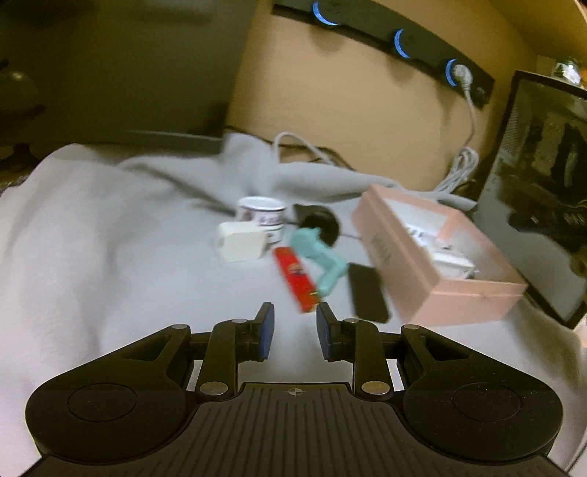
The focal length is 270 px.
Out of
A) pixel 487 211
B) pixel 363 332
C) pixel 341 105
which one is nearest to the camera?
pixel 363 332

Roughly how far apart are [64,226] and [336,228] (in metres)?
0.292

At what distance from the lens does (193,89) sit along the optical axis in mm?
253

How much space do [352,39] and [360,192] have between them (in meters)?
0.279

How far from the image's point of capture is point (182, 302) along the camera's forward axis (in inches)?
8.08

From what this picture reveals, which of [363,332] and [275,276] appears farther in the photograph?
[275,276]

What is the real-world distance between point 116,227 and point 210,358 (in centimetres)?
20.5

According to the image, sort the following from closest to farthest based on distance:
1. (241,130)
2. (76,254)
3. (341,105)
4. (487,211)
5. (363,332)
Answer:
1. (363,332)
2. (76,254)
3. (241,130)
4. (341,105)
5. (487,211)

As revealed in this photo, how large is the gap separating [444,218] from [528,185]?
24.5 cm

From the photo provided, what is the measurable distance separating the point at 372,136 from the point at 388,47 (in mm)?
181

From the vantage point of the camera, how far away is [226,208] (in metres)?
0.333

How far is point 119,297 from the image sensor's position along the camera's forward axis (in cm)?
18.3

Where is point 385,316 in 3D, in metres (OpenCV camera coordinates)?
(0.090, 0.073, 0.260)

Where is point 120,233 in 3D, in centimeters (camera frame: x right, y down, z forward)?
(-16.2, -1.0, 21.6)

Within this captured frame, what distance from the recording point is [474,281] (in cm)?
23.7

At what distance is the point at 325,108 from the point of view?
43.6cm

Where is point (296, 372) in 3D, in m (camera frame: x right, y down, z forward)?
(0.000, 0.093, 0.184)

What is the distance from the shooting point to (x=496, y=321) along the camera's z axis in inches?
11.96

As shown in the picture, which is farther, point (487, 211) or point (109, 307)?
point (487, 211)

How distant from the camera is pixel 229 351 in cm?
7.8

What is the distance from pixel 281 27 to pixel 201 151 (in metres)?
0.260

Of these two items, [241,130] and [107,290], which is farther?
[241,130]

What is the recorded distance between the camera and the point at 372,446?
0.140ft
